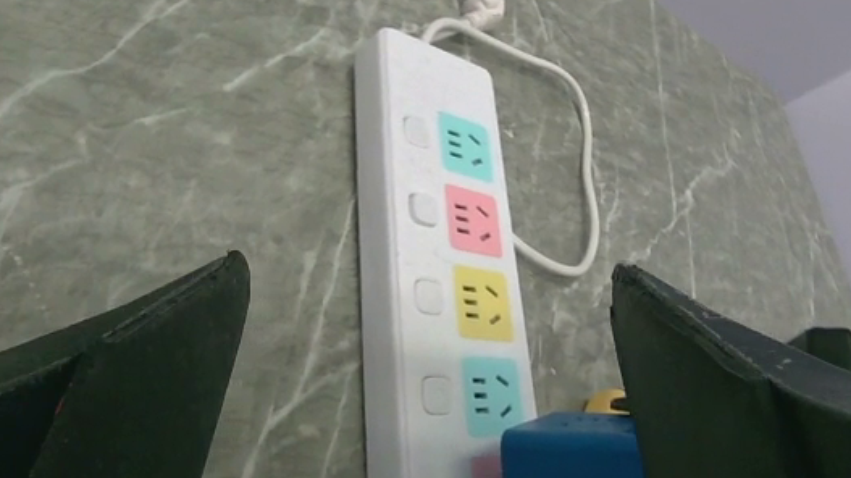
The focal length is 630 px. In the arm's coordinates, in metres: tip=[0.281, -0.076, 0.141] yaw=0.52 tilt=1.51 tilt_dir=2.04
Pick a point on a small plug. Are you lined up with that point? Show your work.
Small plug: pixel (485, 5)
Spot straight below the gripper: (210, 399)
Offset right in the image ~ 0.112 m
Offset up in the image ~ 0.284 m
Image right, in the arm's axes = (cos(yaw), sin(yaw)) = (cos(0.52), sin(0.52)) = (0.868, 0.497)
Image up, in the arm's axes = (-sin(yaw), cos(yaw)) = (-0.497, 0.868)
Move = offset right * image right + offset up * image up = 0.112 * (0.868, 0.497) + 0.284 * (-0.497, 0.868) = (-0.044, 0.302) m
Goal = tip + move = (0.281, -0.076) + (-0.044, 0.302) = (0.237, 0.226) m
Distance to move = sqrt((-0.044)**2 + 0.302**2) = 0.305 m
Lined up (within 0.02 m)? 0.305 >= 0.02, so no
